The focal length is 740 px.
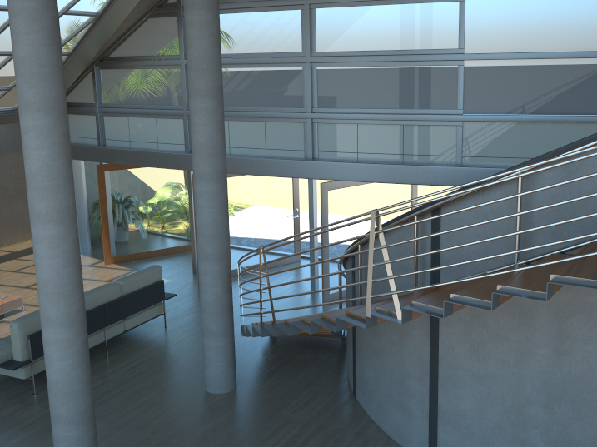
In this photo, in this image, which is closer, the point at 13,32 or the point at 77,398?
the point at 13,32

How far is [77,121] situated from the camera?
15188 mm

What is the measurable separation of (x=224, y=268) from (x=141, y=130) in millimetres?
6290

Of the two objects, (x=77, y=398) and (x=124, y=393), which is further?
(x=124, y=393)

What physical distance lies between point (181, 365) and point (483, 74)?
5.88 m

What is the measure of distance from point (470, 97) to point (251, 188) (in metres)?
4.54

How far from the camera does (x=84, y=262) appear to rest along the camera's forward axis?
48.7ft

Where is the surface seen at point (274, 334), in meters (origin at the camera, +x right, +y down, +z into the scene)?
(-0.22, 1.01, 6.76)

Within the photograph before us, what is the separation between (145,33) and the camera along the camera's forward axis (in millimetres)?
13490

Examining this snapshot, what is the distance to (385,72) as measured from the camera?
1123 cm

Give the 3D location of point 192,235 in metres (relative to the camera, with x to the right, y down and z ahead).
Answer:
(-1.94, 0.23, 13.68)

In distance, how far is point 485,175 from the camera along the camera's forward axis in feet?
34.9

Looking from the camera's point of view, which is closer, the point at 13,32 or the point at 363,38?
the point at 13,32

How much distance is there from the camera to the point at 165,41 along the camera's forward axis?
13.2 m

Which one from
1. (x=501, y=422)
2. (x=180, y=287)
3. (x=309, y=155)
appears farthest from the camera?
(x=180, y=287)

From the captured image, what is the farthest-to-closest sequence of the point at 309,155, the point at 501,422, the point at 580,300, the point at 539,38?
the point at 309,155
the point at 539,38
the point at 501,422
the point at 580,300

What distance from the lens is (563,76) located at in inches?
403

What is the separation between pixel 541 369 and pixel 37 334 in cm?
587

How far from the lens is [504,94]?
34.7ft

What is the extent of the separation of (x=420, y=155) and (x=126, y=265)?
21.1 feet

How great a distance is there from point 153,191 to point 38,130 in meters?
8.83

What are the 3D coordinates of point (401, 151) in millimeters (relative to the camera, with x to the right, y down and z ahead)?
(1599, -1108, 11366)

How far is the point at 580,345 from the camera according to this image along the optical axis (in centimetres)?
569
